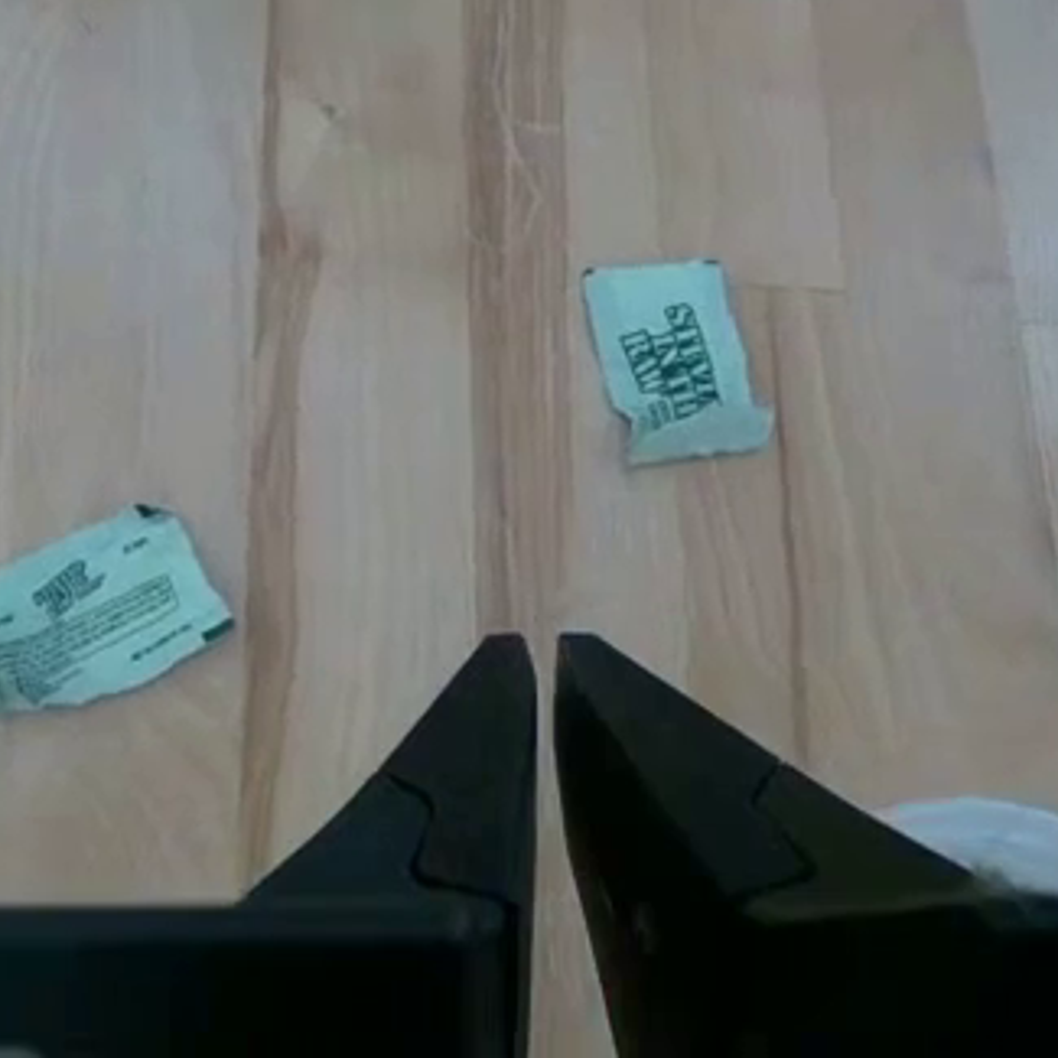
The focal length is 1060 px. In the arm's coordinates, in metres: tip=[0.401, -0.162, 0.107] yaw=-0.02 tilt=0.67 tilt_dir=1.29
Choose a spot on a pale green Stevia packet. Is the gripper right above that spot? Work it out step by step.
Pale green Stevia packet: at (73, 623)
Spot straight below the gripper: (382, 730)
Error right in the picture ≈ -0.061 m
Error up in the picture ≈ 0.020 m
Picture right, in the arm's axes = (cos(yaw), sin(yaw)) = (cos(-0.02), sin(-0.02)) = (1.000, -0.020)
Picture up, in the arm's axes = (-sin(yaw), cos(yaw)) = (0.020, 1.000)
Move = error right · picture right + error up · picture up = -0.061 · (1.000, -0.020) + 0.020 · (0.020, 1.000) = (-0.061, 0.021) m
New position = tip + move = (0.401, -0.162) + (-0.061, 0.021) = (0.340, -0.141) m
Distance to move = √((-0.061)² + 0.021²) = 0.065 m
Lined up (within 0.02 m)? 0.065 ≥ 0.02, so no
